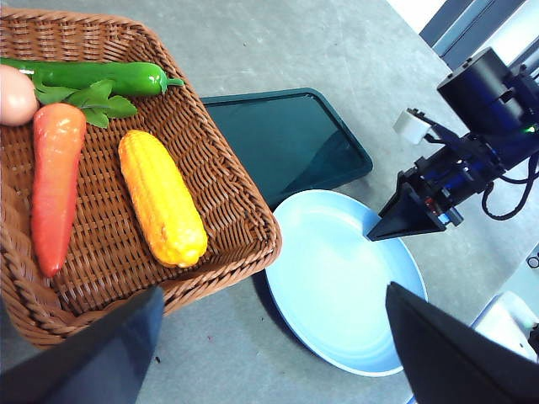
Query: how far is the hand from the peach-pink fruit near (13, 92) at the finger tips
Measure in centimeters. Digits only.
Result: 29.6
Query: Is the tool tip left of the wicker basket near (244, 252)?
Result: Nope.
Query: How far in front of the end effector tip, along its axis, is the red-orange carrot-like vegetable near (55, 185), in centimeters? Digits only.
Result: 16.5
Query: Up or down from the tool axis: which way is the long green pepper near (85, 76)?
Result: up
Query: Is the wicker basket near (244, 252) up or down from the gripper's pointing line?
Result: down
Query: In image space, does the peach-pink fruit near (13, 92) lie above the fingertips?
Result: Yep.
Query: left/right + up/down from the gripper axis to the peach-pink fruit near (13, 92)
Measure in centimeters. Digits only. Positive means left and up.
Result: [20.7, 4.7]
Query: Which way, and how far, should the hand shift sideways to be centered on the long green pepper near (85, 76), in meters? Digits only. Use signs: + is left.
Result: 0.171
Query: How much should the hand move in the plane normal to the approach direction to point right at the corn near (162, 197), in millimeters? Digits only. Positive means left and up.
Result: [91, -32]
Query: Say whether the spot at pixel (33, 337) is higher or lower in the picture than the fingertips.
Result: Lower.
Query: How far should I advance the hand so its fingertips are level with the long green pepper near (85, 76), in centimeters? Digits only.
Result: 25.7
